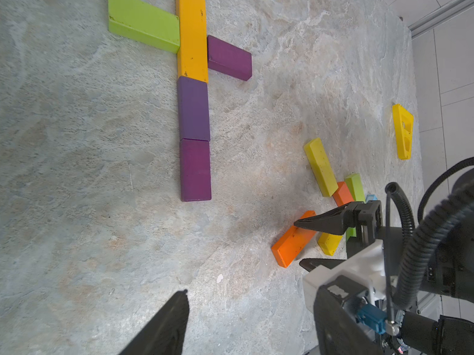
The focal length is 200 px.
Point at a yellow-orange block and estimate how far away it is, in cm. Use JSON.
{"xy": [191, 7], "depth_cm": 21.5}
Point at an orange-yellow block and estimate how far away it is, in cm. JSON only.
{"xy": [296, 237], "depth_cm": 27.6}
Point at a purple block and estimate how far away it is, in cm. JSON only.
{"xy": [229, 60], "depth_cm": 23.8}
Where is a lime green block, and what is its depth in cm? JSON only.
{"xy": [138, 21], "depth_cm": 18.5}
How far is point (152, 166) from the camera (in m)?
0.194
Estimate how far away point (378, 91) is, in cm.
49.2
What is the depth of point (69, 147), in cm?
16.1
